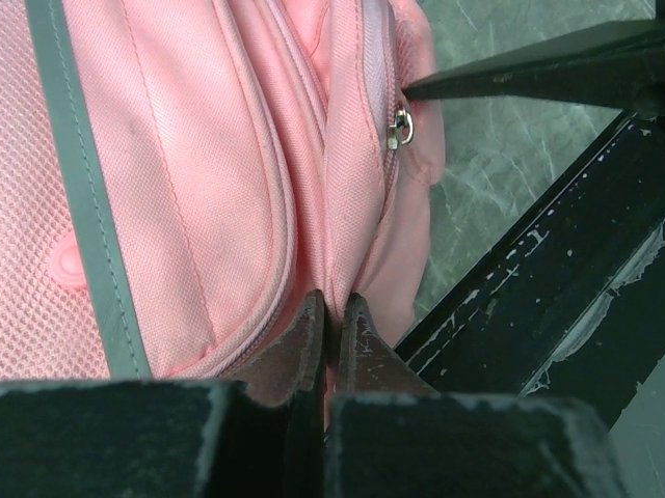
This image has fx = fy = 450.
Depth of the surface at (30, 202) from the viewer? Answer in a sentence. The z-distance from the camera to the surface at (30, 202) is 159 mm.
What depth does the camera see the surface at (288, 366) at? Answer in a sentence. The depth of the surface at (288, 366) is 86 mm.
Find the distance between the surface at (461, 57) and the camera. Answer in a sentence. The surface at (461, 57) sits 321 mm from the camera.
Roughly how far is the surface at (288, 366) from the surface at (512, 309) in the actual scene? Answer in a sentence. Measured point to point, the surface at (288, 366) and the surface at (512, 309) are 226 mm apart.
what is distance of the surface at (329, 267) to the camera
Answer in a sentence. The distance from the camera to the surface at (329, 267) is 132 mm.
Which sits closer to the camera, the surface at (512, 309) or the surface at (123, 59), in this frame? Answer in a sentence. The surface at (512, 309) and the surface at (123, 59) differ in depth, and the closer of them is the surface at (123, 59).
